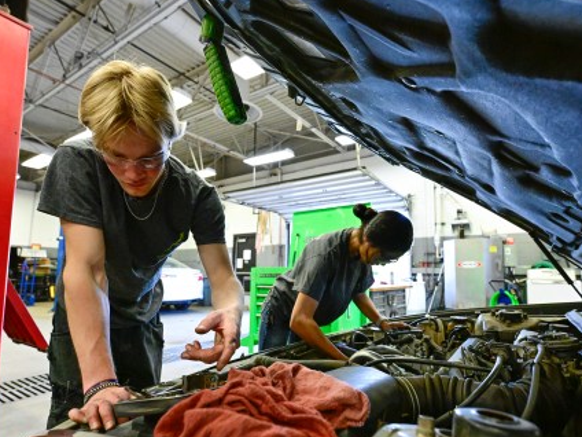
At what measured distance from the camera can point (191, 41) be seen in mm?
4771

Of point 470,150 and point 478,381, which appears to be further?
point 470,150

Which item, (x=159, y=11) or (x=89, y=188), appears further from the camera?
(x=159, y=11)

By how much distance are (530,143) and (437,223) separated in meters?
7.05

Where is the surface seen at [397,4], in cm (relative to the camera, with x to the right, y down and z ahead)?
(16, -32, 58)

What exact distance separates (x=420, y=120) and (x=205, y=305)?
1001 centimetres

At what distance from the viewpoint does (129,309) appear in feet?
4.24

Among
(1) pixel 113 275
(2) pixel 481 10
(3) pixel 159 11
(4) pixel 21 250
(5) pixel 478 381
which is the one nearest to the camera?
(2) pixel 481 10

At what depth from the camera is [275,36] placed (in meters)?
0.89

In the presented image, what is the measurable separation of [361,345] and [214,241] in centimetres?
84

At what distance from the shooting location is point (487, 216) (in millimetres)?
6932

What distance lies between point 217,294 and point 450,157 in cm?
91

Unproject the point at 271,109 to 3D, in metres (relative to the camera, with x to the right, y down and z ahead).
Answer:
(-0.40, -2.22, 7.80)

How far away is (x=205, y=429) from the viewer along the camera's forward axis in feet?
1.57

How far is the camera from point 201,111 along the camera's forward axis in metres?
6.78

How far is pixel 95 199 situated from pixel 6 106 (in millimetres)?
898

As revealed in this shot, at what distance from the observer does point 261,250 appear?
31.5 feet

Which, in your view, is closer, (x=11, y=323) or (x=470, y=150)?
(x=470, y=150)

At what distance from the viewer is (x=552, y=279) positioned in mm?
4791

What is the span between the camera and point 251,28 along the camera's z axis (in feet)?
2.91

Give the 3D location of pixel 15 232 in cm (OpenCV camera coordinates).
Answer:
(-805, 46, 1110)

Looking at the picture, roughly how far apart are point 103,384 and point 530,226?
1593 mm

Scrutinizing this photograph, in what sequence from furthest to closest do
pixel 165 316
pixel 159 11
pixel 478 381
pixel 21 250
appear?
pixel 21 250, pixel 165 316, pixel 159 11, pixel 478 381
